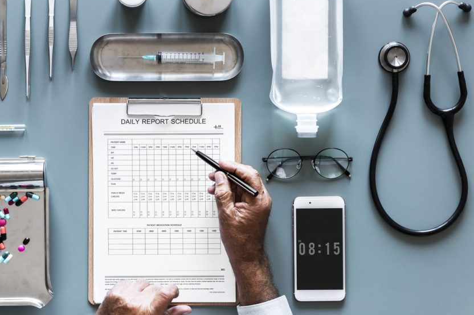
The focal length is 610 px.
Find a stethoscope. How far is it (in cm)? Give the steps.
Position in the image: (397, 65)
Opposite edges: (418, 235), (425, 3)
Apparent size = √((425 - 418)² + (235 - 3)²) = 232 px
True size ≈ 33.7 cm
Depth = focal length · true size / apparent size = 610 · 33.7 / 232 = 88.6 cm
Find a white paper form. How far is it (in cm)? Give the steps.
Position in the image: (159, 200)
Opposite edges: (149, 115), (175, 300)
Apparent size = √((175 - 149)² + (300 - 115)²) = 187 px
True size ≈ 27.2 cm
Depth = focal length · true size / apparent size = 610 · 27.2 / 187 = 88.7 cm
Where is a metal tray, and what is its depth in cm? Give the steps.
Position in the image: (164, 43)
Opposite edges: (90, 57), (241, 56)
Apparent size = √((241 - 90)² + (57 - 56)²) = 151 px
True size ≈ 21.9 cm
Depth = focal length · true size / apparent size = 610 · 21.9 / 151 = 88.5 cm
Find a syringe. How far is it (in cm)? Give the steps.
Position in the image: (183, 58)
Opposite edges: (119, 57), (224, 58)
Apparent size = √((224 - 119)² + (58 - 57)²) = 105 px
True size ≈ 15.1 cm
Depth = focal length · true size / apparent size = 610 · 15.1 / 105 = 87.7 cm
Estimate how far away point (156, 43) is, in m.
0.88
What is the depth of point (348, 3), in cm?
89.1
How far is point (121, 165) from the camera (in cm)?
88.9
